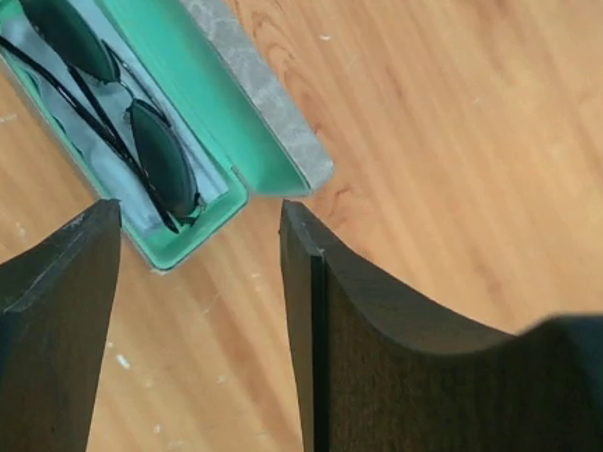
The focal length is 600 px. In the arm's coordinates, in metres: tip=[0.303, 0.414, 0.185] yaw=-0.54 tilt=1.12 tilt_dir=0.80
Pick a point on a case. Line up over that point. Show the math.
Case: pixel (221, 58)
Where the gripper would land: (69, 240)
Offset right in the picture: about 0.041 m
Offset up in the picture: about 0.071 m
Picture right, in the arm's axes = (cos(yaw), sin(yaw)) = (cos(-0.54), sin(-0.54)) = (0.858, -0.514)
Picture up, in the arm's axes = (-sin(yaw), cos(yaw)) = (0.514, 0.858)
Move = offset right * picture right + offset up * picture up = 0.041 * (0.858, -0.514) + 0.071 * (0.514, 0.858) = (0.072, 0.040) m
Goal = tip + move = (0.303, 0.414) + (0.072, 0.040) = (0.375, 0.454) m
Distance to move = sqrt(0.072^2 + 0.040^2) = 0.082 m
Lined up before moving (within 0.02 m)? 0.082 >= 0.02, so no
